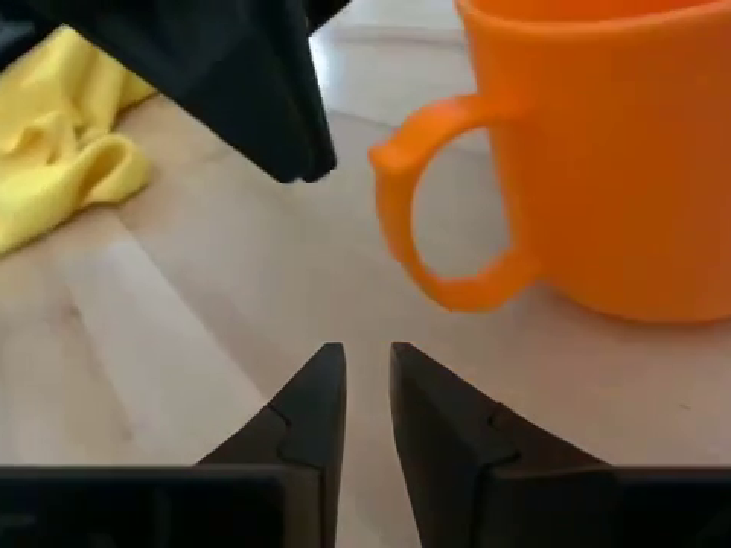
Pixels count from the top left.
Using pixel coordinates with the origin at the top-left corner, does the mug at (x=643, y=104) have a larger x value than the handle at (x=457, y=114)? Yes.
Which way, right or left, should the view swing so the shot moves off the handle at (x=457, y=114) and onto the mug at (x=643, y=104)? Right.
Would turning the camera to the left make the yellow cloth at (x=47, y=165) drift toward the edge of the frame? No.
